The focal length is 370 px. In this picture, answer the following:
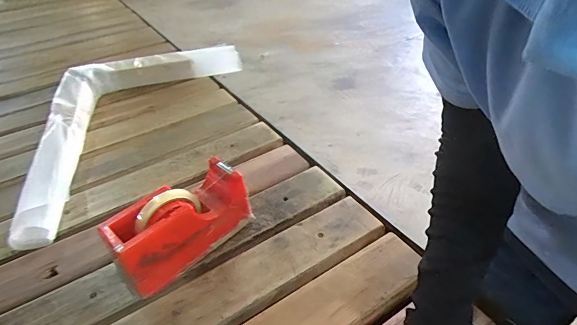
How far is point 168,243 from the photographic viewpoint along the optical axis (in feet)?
1.645

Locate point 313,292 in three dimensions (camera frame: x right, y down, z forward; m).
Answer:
(0.034, 0.179, 0.513)

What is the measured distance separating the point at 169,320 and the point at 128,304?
0.241 feet

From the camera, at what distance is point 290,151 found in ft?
2.518

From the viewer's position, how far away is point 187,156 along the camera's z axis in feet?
2.532

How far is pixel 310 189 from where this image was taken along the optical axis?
67.5 cm

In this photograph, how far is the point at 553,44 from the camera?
164mm

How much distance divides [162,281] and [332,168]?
1.412 m

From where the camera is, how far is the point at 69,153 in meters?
0.730

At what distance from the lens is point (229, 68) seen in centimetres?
110.2

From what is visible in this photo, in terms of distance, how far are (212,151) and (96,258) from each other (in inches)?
11.79

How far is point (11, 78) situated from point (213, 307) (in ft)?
3.164

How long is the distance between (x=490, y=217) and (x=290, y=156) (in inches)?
17.16

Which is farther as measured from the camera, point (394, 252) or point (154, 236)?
point (394, 252)

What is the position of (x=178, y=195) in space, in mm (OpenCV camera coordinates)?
(-156, 47, 528)

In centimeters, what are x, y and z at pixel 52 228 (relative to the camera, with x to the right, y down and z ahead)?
(-37.1, 10.3, 58.7)

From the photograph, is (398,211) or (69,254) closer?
(69,254)

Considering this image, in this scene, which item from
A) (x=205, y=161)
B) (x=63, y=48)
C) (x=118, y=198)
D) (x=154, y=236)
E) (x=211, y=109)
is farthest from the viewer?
(x=63, y=48)

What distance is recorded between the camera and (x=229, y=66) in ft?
3.613

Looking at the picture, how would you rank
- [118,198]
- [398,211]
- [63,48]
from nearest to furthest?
[118,198] → [63,48] → [398,211]

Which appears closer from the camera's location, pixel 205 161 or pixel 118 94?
pixel 205 161

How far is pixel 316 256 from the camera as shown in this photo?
560 millimetres

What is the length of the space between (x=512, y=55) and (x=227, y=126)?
2.245 ft
